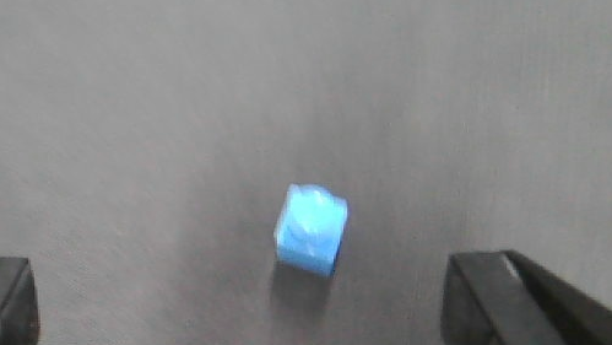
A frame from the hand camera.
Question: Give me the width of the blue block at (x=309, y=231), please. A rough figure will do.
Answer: about 3cm

